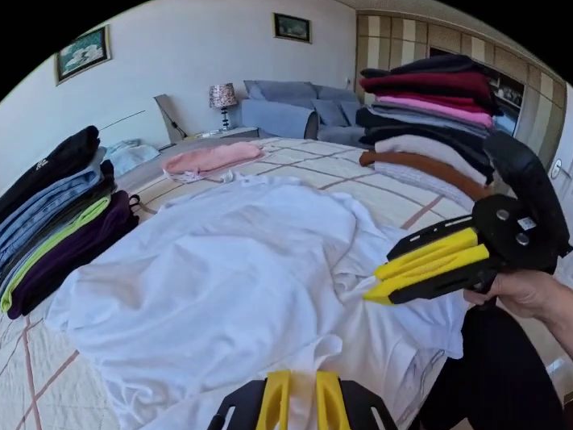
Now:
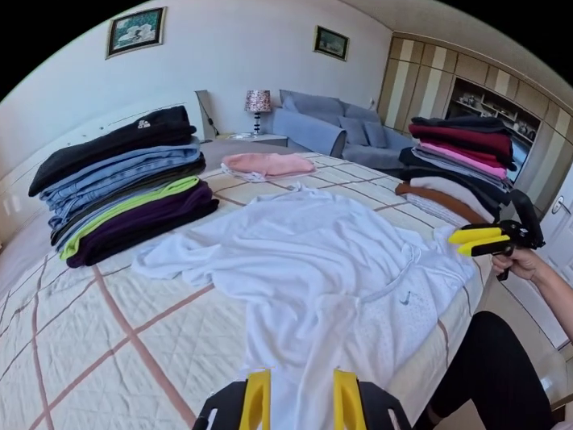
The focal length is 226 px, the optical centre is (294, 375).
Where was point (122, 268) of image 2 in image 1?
[41, 319]
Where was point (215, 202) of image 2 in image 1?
[135, 218]
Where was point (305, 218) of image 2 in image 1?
[220, 215]
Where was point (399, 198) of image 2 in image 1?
[364, 169]
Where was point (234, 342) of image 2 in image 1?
[93, 412]
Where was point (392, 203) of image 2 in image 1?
[353, 176]
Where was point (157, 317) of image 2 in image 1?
[50, 379]
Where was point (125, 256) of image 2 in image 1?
[49, 301]
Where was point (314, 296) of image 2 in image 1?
[183, 334]
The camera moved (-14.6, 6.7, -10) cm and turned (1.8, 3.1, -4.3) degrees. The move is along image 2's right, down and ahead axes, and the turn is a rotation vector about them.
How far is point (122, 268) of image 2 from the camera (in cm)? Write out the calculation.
Match in image 1: (41, 319)
Lens distortion: too large to triangulate
Depth by eye ~ 32.5 cm
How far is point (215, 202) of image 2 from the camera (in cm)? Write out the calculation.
Match in image 1: (135, 218)
Lens distortion: too large to triangulate
Depth by eye ~ 42.5 cm
